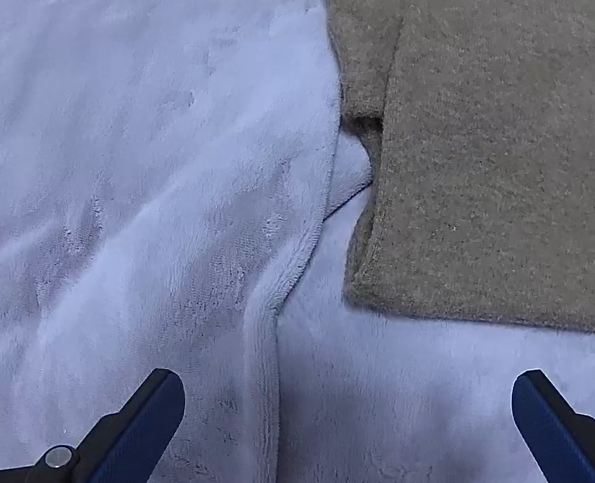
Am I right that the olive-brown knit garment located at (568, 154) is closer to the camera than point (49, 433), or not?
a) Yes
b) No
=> b)
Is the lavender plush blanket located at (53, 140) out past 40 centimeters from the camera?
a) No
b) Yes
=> a)
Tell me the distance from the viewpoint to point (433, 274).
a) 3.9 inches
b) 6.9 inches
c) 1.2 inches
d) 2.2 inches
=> b)
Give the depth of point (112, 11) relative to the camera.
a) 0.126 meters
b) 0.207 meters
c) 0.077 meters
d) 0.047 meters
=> b)
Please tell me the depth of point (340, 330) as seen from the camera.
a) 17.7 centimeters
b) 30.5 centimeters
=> a)
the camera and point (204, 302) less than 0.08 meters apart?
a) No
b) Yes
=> a)
